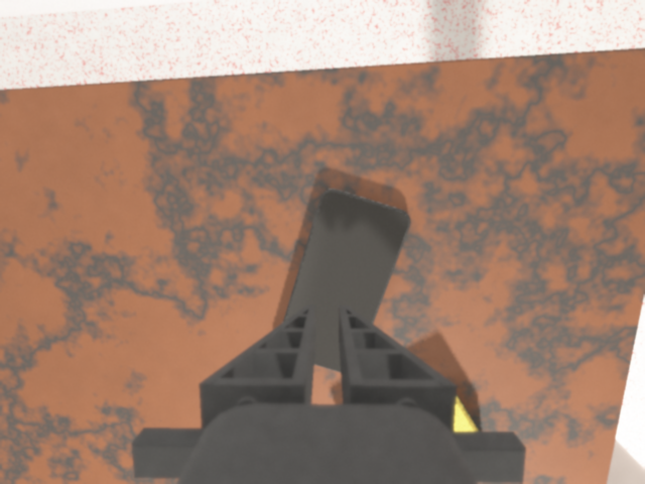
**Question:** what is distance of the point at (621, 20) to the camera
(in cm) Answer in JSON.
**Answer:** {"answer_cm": 79.9}

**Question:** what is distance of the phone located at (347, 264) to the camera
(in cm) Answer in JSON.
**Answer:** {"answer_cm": 27.2}

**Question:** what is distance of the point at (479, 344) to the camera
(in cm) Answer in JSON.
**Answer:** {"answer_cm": 29.1}

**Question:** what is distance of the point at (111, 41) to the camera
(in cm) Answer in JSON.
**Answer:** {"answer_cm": 88.3}

